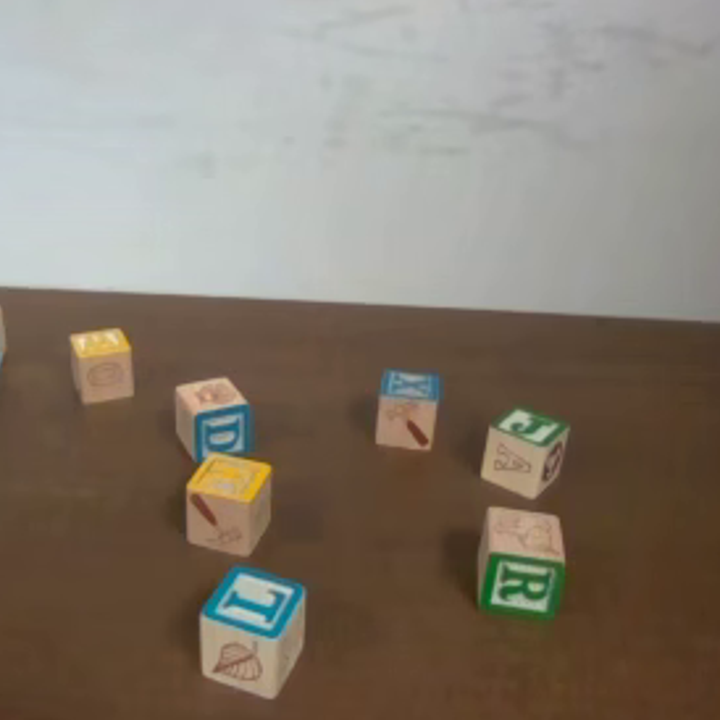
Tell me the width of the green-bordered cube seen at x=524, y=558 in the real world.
3.3 centimetres.
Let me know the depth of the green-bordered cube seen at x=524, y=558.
34.4 centimetres.
